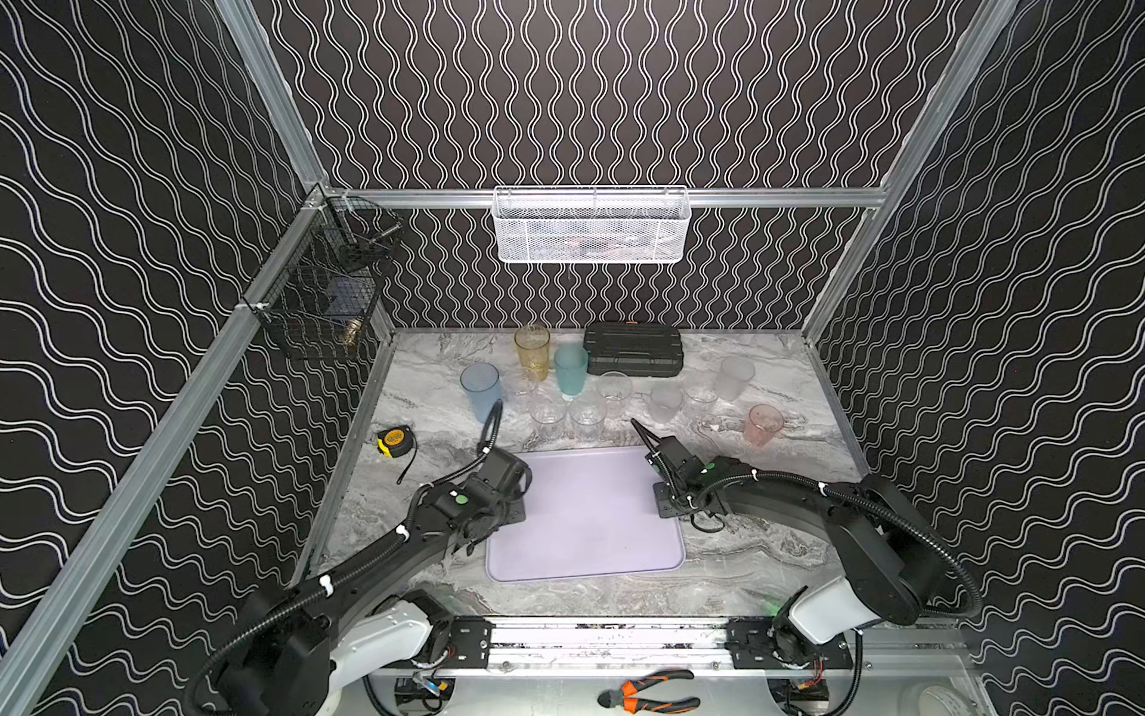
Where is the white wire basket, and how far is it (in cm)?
(576, 225), 61.5 cm
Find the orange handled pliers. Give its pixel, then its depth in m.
(625, 696), 0.700 m
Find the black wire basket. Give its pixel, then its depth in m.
(318, 292), 0.952 m
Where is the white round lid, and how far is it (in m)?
(928, 698), 0.714 m
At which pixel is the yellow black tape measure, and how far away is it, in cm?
(393, 441), 97.5 cm
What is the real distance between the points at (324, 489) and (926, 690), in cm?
115.9
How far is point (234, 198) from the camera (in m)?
0.711
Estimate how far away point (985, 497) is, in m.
0.709
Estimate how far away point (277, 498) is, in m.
0.817
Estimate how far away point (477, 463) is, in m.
0.665
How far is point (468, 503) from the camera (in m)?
0.598
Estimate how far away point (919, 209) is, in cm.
87.6
